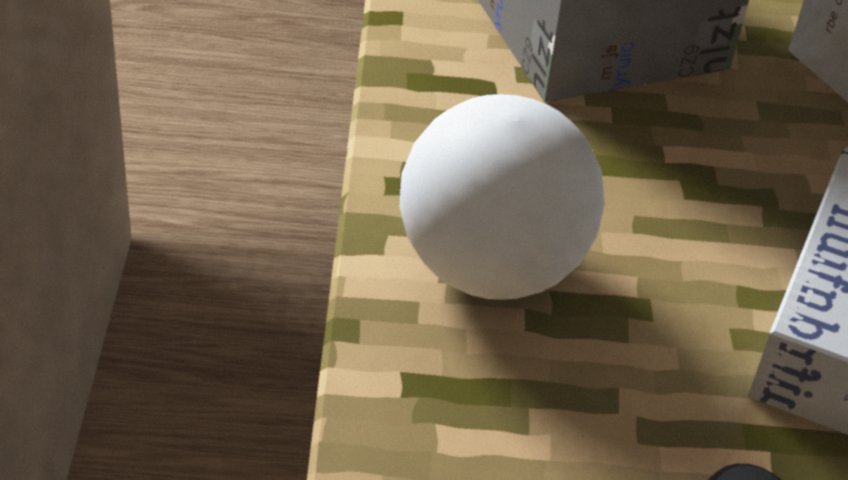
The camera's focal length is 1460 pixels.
Depth-wise, the spot at 613,232 or the ball at 502,197: which comes first? Answer in JSON.

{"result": "ball at 502,197"}

Depth-wise, the spot at 777,375 or the spot at 585,43: which comes first? Answer in JSON.

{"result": "spot at 777,375"}

Depth-wise, the spot at 503,292 or the spot at 241,442: which comes first? Answer in JSON.

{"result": "spot at 503,292"}

Depth-wise, the spot at 627,393 or the spot at 253,40: which comes first? Answer in JSON.

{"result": "spot at 627,393"}

